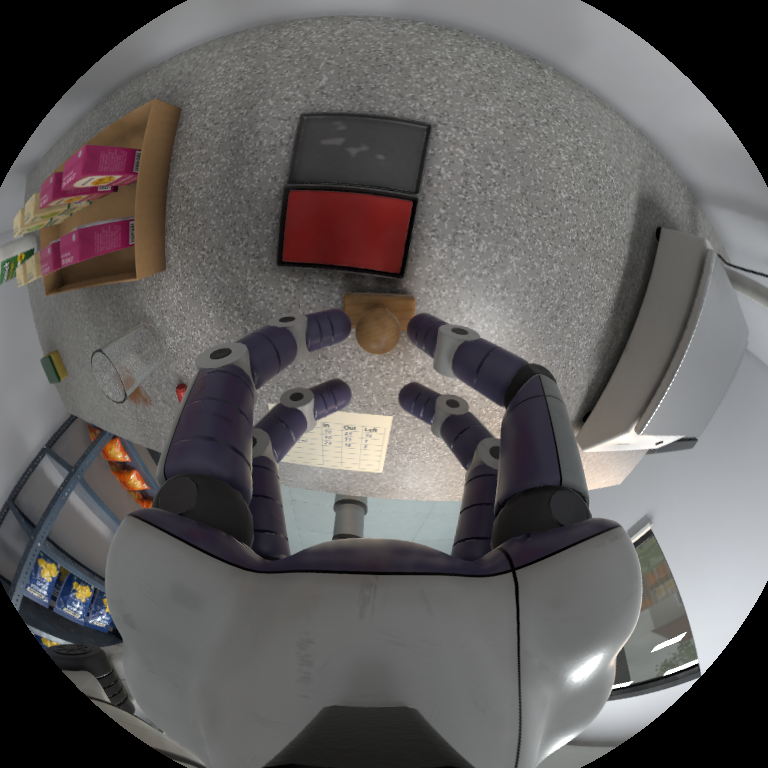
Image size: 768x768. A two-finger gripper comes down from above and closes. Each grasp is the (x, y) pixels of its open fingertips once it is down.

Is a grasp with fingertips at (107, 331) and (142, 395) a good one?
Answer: Yes

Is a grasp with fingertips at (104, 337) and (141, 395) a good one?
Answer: Yes

